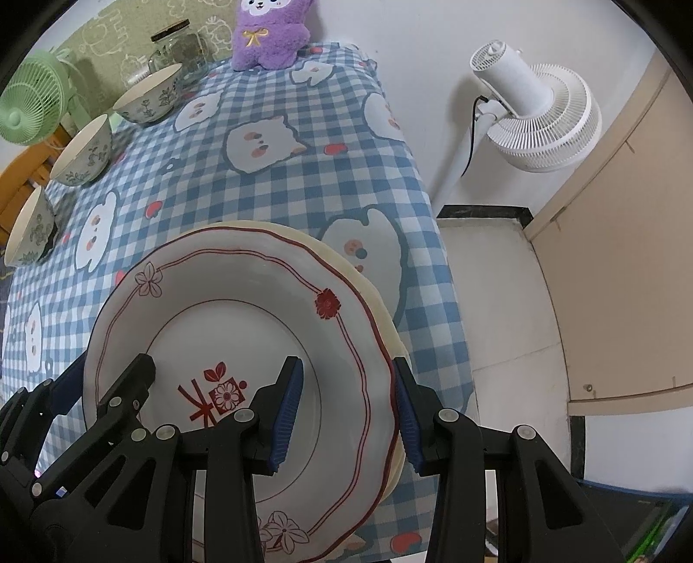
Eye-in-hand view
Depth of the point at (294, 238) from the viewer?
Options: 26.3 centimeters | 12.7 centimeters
12.7 centimeters
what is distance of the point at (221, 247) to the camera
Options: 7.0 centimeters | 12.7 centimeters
12.7 centimeters
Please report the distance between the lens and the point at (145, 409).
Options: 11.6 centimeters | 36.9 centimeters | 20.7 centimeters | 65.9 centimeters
11.6 centimeters
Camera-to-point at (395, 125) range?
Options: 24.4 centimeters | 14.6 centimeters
24.4 centimeters
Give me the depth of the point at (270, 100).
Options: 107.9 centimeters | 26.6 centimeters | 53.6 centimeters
26.6 centimeters
